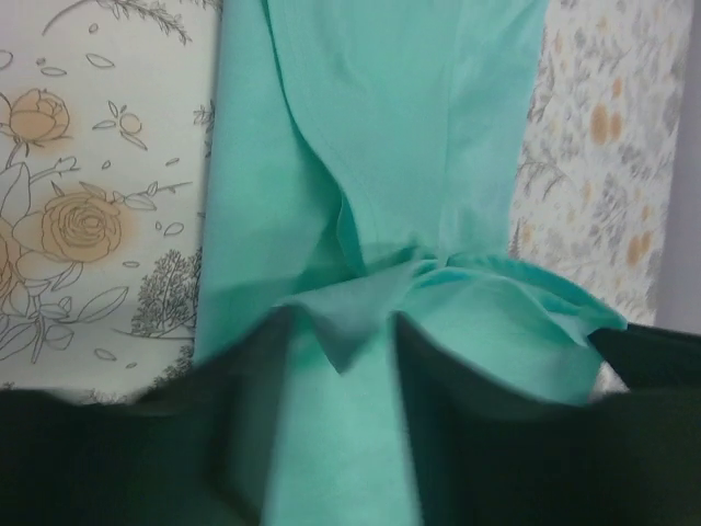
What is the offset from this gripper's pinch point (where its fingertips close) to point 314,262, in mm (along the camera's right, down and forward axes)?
(-13, -20, 76)

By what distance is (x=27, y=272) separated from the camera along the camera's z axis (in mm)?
151

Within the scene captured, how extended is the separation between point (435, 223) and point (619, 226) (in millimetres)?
333

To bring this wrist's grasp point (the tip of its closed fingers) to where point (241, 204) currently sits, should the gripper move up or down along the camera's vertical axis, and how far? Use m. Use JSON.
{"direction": "up", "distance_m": 0.047}

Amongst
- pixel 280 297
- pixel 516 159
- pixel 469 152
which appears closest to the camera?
pixel 280 297

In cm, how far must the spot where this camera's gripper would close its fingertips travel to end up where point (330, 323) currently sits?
3.1

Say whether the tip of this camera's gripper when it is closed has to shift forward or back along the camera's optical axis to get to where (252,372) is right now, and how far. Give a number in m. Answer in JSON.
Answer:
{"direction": "back", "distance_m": 0.060}

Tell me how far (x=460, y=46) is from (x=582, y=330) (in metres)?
0.20

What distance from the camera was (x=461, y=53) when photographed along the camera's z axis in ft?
0.91

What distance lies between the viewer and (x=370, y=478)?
248 millimetres

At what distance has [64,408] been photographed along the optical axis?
0.03 meters

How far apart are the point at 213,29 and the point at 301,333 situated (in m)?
0.14

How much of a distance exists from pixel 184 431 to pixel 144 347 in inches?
5.66

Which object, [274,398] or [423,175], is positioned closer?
[274,398]

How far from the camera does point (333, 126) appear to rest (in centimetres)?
22.2

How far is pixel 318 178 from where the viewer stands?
0.720ft

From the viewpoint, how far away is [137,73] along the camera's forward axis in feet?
0.54

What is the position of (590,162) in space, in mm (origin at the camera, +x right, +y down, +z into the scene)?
(243, -102, 416)

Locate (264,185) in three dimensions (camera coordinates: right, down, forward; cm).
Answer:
(-3.7, -3.8, 20.3)

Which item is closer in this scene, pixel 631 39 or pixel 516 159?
pixel 516 159

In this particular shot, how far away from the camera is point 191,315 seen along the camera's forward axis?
0.619ft

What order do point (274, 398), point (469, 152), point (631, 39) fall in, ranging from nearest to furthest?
point (274, 398)
point (469, 152)
point (631, 39)

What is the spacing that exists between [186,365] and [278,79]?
13.8 centimetres

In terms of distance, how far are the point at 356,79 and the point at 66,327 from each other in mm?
178

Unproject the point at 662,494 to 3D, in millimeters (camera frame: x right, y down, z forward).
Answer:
(21, 15, 28)

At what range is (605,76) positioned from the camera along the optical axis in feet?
1.37

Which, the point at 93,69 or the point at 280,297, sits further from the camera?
the point at 280,297
